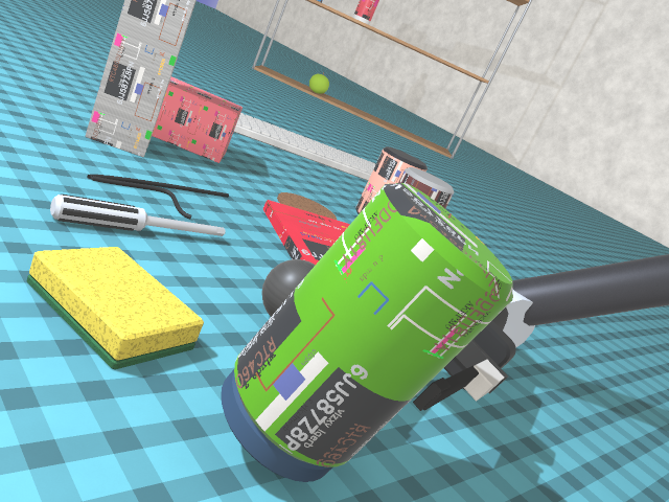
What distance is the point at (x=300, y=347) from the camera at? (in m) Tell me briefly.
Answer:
0.297 m.
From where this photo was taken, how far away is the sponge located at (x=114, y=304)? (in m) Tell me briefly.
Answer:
About 0.379 m.
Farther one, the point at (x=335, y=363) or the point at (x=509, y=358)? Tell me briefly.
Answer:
The point at (x=509, y=358) is the farther one.
